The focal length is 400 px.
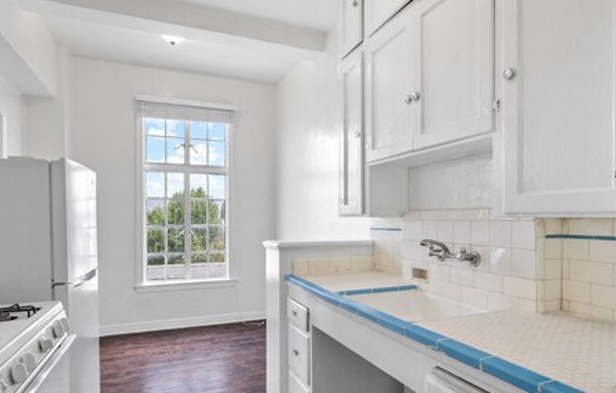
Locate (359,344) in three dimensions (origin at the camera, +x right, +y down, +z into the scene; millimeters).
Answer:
(209, 595, 1581)

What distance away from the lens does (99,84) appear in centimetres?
415

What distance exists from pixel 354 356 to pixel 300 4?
2.45 m

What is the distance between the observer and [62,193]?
1.78 m

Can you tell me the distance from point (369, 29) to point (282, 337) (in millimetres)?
1766

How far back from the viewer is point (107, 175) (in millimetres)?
4150

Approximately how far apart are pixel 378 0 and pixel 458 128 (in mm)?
927

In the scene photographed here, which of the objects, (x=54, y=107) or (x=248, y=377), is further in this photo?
(x=54, y=107)

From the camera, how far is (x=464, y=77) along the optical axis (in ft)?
4.77

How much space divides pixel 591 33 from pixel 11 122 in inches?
152

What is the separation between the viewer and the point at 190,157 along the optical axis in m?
4.58

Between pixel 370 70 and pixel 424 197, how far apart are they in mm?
723

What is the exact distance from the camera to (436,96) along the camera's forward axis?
159 centimetres

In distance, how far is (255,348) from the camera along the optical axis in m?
3.64

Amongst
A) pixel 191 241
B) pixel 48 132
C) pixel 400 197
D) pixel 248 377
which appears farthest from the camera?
pixel 191 241

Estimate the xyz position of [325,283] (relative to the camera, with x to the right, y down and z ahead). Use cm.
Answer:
(9, 46, 211)

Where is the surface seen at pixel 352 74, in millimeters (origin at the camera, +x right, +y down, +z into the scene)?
(252, -672, 2274)

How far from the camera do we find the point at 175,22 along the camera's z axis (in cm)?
298

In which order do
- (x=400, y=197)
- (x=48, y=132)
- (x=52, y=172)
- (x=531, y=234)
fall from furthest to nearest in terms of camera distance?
(x=48, y=132), (x=400, y=197), (x=52, y=172), (x=531, y=234)

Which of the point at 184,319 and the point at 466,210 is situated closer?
the point at 466,210

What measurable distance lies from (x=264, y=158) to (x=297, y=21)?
183cm

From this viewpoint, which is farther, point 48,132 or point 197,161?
point 197,161

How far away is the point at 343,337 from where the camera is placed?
5.63ft
